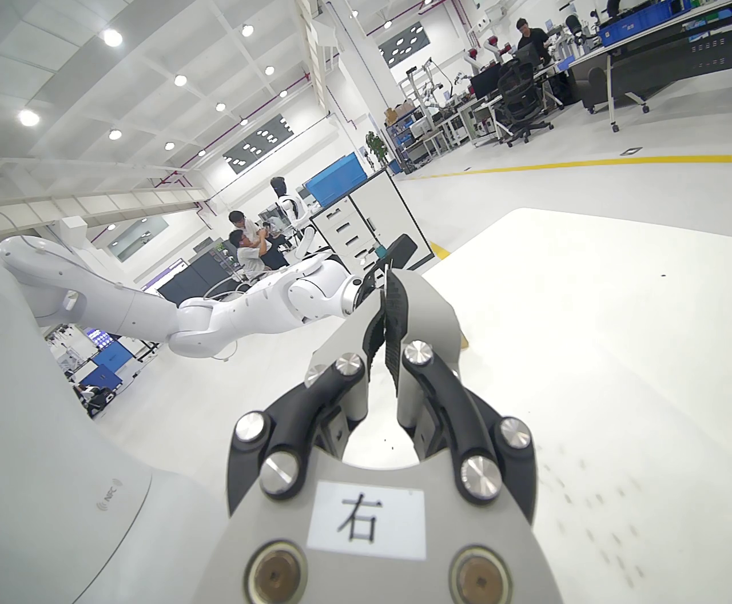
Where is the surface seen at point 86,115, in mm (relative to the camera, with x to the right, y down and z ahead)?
(-3613, -2173, 3045)

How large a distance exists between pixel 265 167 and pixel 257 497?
703.0 centimetres

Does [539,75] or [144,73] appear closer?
[144,73]

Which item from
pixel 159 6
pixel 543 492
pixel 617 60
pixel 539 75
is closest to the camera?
pixel 543 492

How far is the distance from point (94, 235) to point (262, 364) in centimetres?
519.1

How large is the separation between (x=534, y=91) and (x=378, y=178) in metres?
3.47

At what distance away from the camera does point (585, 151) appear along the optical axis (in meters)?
2.50

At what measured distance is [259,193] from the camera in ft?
20.16

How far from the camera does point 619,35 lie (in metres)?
1.94

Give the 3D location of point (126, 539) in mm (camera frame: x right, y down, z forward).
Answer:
(-278, 280, 267)

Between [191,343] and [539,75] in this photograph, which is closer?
[191,343]

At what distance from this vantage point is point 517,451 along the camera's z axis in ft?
0.21

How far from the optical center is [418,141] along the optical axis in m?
5.66

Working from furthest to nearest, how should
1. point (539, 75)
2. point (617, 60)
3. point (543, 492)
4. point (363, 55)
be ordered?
point (363, 55)
point (539, 75)
point (617, 60)
point (543, 492)

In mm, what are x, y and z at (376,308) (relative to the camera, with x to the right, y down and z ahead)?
(2, 8, 118)

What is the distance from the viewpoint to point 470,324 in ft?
1.51

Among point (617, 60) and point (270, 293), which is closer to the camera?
point (270, 293)

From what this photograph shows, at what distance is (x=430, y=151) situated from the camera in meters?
5.90

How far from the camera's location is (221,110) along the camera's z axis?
5.18 m

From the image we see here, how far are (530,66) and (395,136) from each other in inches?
101.77

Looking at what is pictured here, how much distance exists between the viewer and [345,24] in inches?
172.45

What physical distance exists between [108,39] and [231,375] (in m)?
3.76

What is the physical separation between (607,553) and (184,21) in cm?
482.1
